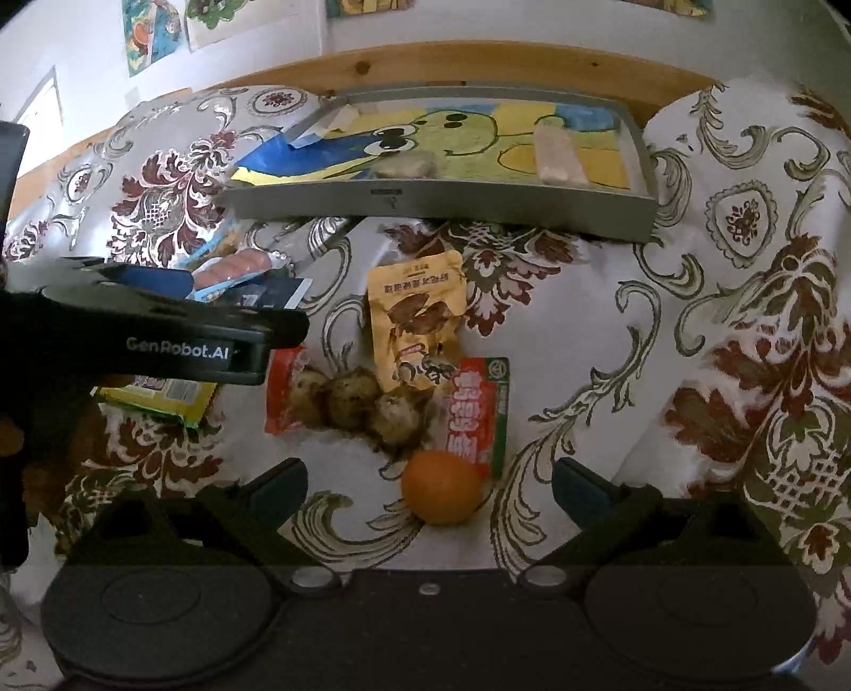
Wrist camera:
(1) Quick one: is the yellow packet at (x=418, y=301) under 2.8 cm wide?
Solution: no
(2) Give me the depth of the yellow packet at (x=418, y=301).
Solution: about 0.244 m
